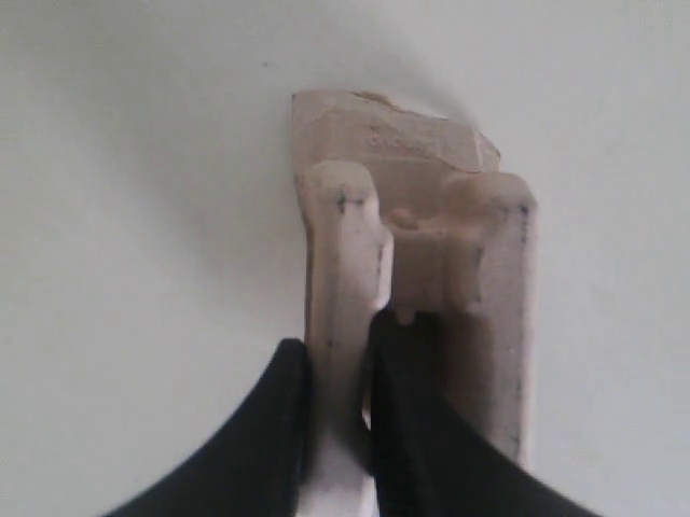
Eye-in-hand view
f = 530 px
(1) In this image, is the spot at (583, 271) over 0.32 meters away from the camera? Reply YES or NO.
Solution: NO
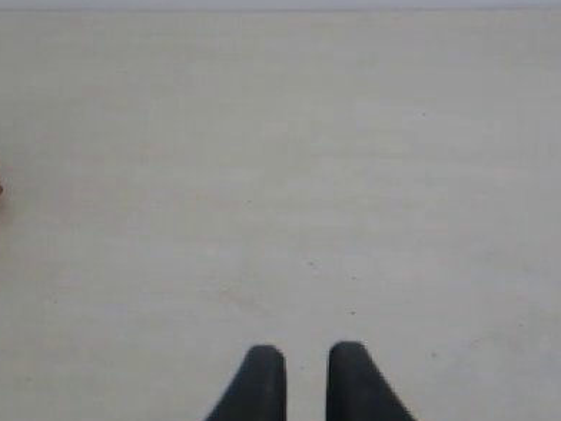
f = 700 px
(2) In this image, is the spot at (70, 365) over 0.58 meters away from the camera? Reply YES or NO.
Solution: NO
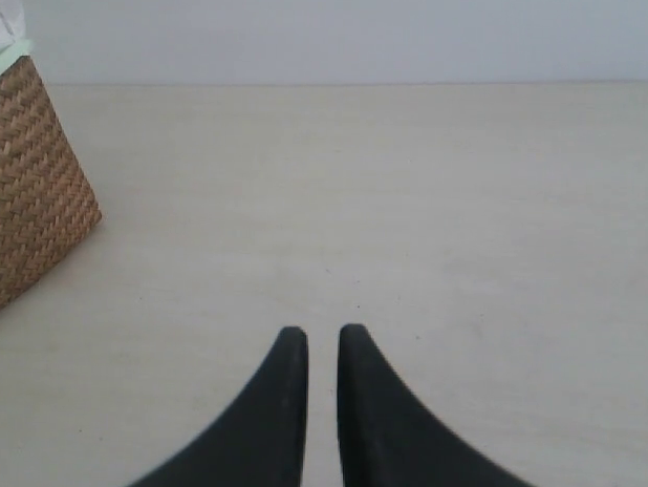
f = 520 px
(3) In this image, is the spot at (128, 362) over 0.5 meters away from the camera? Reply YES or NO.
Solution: NO
